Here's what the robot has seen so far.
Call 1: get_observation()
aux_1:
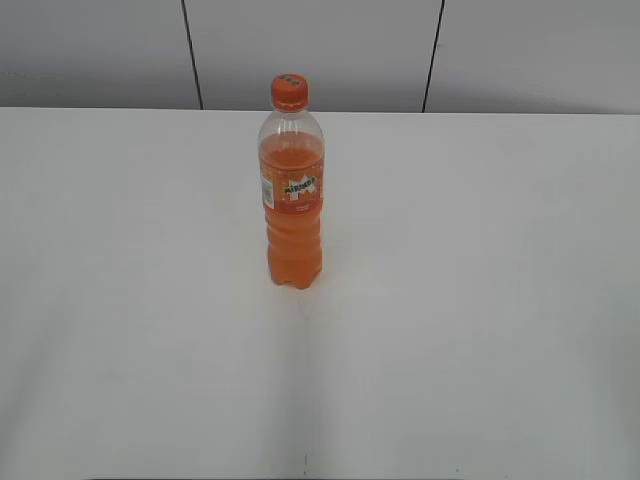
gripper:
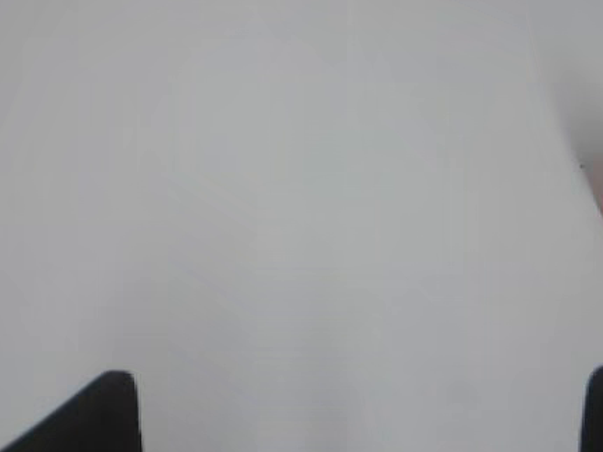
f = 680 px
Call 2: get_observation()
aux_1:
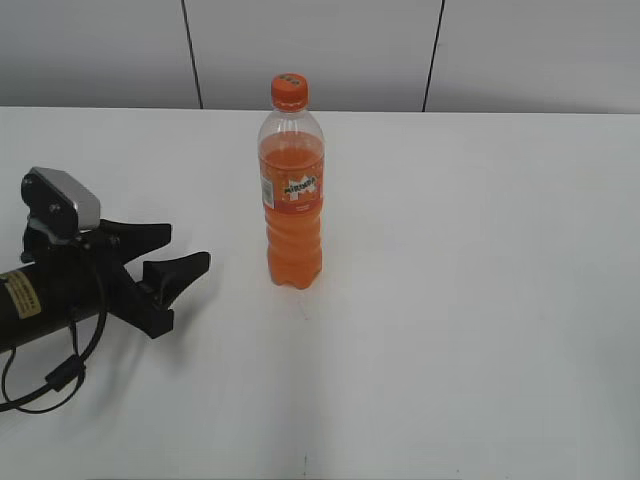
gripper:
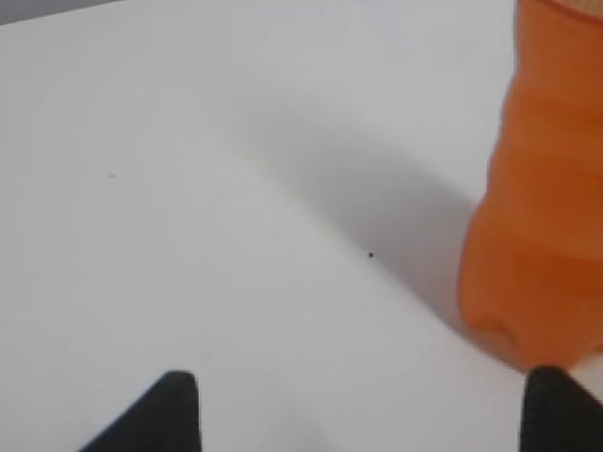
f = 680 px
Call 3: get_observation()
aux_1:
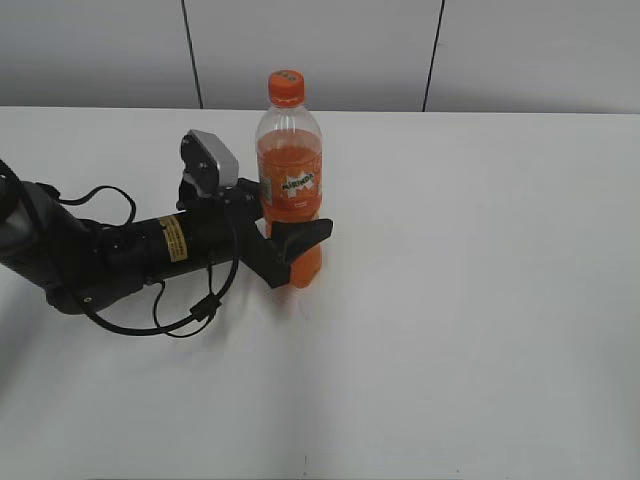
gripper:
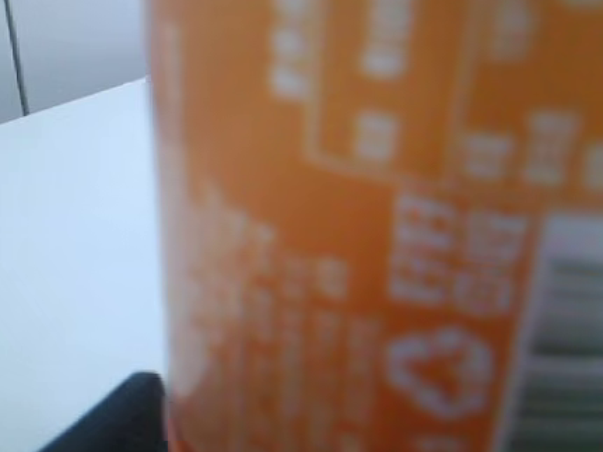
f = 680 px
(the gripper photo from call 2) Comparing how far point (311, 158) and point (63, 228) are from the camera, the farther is point (311, 158).
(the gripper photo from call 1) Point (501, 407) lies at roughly 0.35 m from the camera.
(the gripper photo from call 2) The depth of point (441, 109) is 0.42 m.
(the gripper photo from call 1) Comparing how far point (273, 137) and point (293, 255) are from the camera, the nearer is point (293, 255).
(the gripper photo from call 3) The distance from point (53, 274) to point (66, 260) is 0.01 m.
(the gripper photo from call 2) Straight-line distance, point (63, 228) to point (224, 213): 0.07 m.
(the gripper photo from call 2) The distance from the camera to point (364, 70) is 0.45 m.
